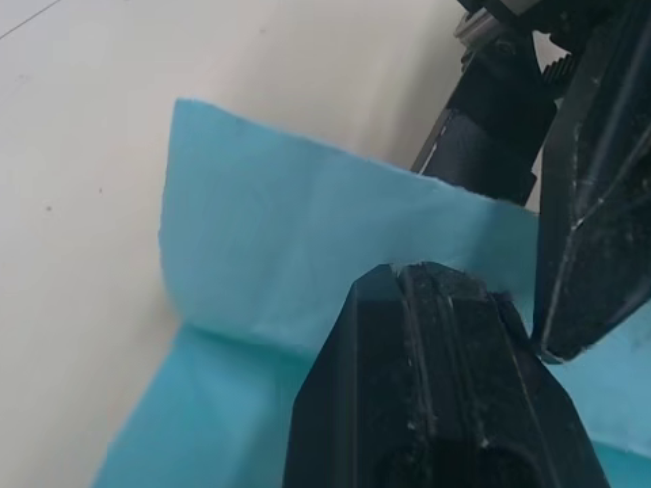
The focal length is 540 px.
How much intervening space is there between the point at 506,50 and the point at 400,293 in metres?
0.087

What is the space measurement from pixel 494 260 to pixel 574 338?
22 mm

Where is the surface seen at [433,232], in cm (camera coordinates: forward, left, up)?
(9.5, -1.9, 0.2)

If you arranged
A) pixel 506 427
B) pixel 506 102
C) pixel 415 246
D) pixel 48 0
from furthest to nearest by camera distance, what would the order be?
1. pixel 48 0
2. pixel 506 102
3. pixel 415 246
4. pixel 506 427

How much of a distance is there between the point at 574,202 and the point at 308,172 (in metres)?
0.046

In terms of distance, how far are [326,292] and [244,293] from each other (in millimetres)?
16

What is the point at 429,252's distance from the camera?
9.4 centimetres

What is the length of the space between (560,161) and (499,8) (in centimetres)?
5.9

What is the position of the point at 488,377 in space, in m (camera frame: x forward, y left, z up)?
(0.062, -0.019, -0.016)

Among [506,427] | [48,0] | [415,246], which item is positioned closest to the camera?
[506,427]

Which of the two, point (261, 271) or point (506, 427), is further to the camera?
point (261, 271)

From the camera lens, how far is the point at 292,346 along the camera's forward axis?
0.103 m

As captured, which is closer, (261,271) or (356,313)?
(356,313)

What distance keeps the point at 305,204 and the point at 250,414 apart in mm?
43

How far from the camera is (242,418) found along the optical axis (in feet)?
0.348

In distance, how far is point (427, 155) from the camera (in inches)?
5.00

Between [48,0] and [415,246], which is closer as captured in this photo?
[415,246]

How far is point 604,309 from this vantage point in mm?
75

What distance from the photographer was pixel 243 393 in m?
0.109

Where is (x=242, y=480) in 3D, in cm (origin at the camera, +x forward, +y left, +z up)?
(10.0, 1.5, -4.3)

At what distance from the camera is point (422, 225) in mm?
95

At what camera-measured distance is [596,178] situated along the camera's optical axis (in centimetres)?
7.2

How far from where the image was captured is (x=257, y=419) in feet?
0.345
